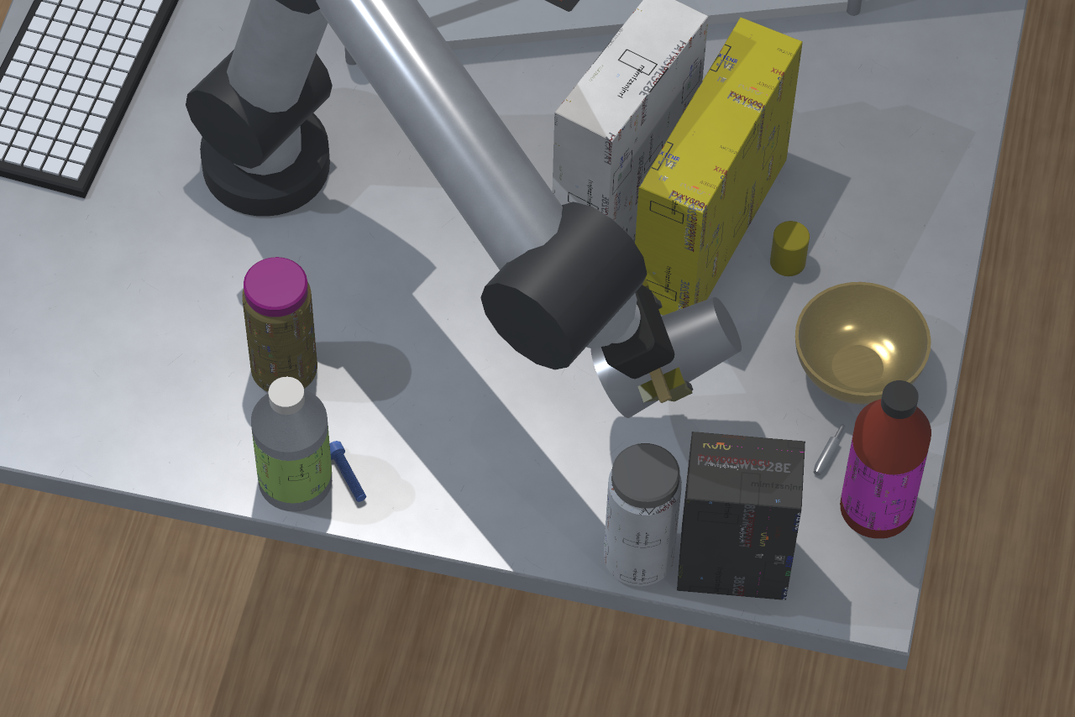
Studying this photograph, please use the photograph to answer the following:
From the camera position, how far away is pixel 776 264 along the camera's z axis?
111.85 inches

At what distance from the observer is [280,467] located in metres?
2.645

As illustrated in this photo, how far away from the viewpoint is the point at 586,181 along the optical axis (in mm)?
2717

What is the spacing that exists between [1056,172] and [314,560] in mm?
1115

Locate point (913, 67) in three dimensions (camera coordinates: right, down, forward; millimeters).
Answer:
(363, -281, 2983)

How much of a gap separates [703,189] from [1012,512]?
121.8 centimetres

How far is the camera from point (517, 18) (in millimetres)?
2991

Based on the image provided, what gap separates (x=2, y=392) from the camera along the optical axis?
2.771 metres

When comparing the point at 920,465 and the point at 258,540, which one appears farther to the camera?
the point at 258,540

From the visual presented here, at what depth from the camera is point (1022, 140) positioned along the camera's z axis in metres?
4.072

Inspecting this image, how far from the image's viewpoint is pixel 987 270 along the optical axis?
12.988 feet

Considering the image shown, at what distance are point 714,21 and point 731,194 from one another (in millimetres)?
315

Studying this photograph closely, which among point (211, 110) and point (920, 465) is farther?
point (211, 110)

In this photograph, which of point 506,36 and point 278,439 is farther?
point 506,36

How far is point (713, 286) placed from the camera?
2.837 m

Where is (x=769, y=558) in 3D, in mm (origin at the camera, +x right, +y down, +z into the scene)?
(196, 169, 2608)

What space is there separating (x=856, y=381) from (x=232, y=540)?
1169 mm
